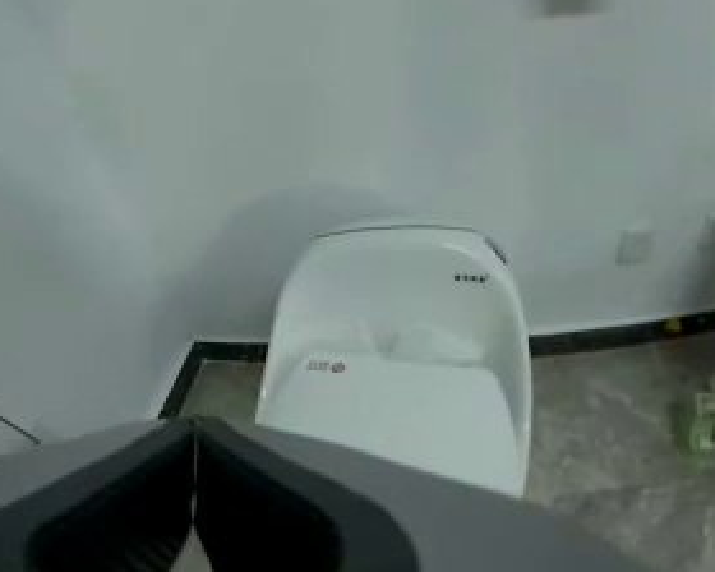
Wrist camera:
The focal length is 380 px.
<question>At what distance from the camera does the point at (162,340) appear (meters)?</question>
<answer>Depth: 1.050 m.</answer>
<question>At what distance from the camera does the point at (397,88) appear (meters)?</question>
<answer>Depth: 0.703 m.</answer>
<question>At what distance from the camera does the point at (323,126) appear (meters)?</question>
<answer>Depth: 0.747 m.</answer>
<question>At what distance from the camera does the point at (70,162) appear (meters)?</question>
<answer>Depth: 0.688 m.</answer>
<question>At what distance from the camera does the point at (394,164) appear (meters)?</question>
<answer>Depth: 0.805 m.</answer>
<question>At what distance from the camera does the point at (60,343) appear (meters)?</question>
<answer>Depth: 0.663 m.</answer>
